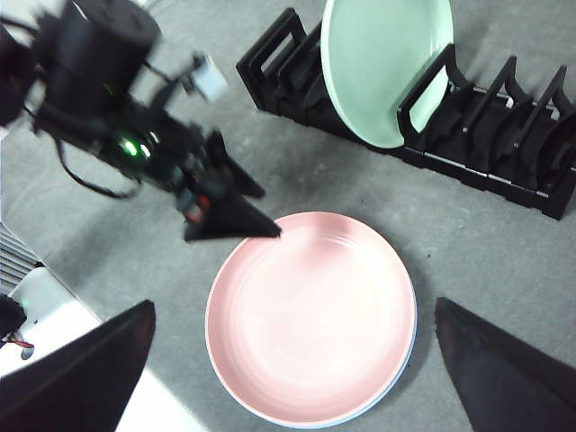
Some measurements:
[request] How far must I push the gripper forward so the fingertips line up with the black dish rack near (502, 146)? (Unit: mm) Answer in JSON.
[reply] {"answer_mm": 307}
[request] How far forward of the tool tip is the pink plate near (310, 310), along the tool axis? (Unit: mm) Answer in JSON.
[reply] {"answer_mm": 236}
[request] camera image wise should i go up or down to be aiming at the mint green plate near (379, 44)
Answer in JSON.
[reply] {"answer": "up"}
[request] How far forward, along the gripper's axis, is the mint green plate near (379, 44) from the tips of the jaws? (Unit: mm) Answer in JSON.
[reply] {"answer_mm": 355}
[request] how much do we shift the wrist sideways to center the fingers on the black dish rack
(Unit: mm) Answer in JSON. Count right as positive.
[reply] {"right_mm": 211}
